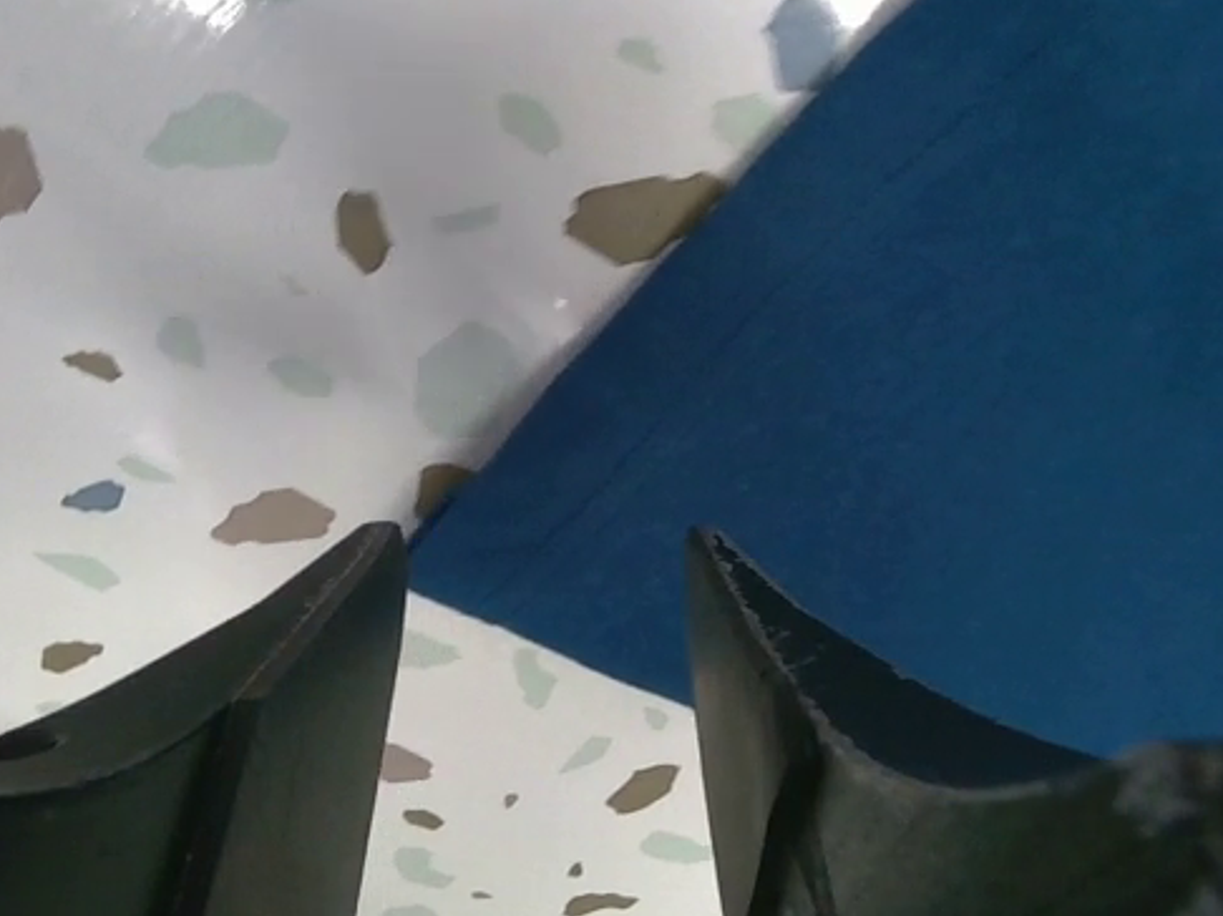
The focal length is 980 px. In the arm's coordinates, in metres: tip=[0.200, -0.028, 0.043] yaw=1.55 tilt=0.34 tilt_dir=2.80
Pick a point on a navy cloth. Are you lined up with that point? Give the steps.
Navy cloth: at (1012, 363)
Where the gripper would land: (526, 421)
Offset right in the picture: about 0.092 m
Offset up in the picture: about 0.008 m
Picture right, in the arm's axes = (cos(yaw), sin(yaw)) = (cos(1.55), sin(1.55)) = (0.021, 1.000)
Picture up, in the arm's axes = (-sin(yaw), cos(yaw)) = (-1.000, 0.021)
Move = offset right * picture right + offset up * picture up = 0.092 * (0.021, 1.000) + 0.008 * (-1.000, 0.021) = (-0.006, 0.092) m
Goal = tip + move = (0.200, -0.028) + (-0.006, 0.092) = (0.194, 0.064) m
Length of the move = sqrt((-0.006)^2 + 0.092^2) = 0.092 m
Lined up (within 0.02 m)? 0.092 >= 0.02, so no
